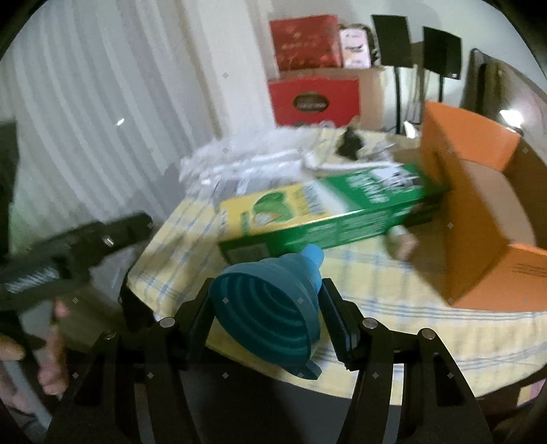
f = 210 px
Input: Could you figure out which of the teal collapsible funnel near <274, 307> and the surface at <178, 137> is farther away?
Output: the surface at <178, 137>
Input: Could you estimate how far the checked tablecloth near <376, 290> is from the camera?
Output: 15.8 centimeters
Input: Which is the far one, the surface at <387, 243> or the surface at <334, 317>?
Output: the surface at <387, 243>
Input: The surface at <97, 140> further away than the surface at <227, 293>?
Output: yes
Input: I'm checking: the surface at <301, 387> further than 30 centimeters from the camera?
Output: no
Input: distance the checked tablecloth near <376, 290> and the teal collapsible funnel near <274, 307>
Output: 10.4 centimeters
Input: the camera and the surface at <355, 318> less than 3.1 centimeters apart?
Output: no
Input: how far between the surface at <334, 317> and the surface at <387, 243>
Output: 14.0 centimeters
